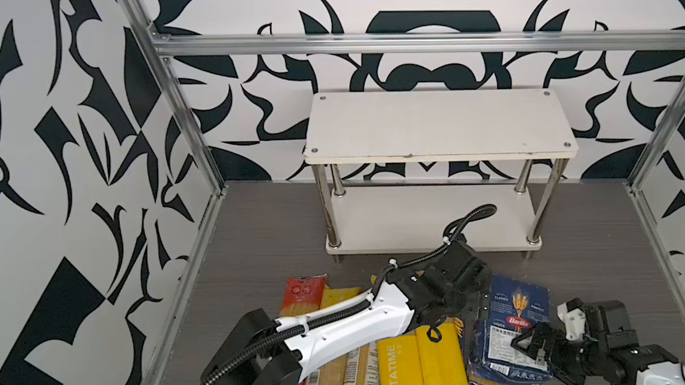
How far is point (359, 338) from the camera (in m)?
0.545
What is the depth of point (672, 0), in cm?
90.4
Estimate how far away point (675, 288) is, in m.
1.067
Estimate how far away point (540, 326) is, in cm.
79.1
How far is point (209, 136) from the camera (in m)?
1.159
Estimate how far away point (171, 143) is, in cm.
107.0
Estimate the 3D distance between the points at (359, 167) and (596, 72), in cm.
64.0
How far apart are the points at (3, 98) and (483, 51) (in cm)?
84.8
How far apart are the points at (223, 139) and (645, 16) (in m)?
1.040
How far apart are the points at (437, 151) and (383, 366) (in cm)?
42.2
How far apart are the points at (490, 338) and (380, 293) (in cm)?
35.3
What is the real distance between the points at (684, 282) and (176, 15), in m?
1.302
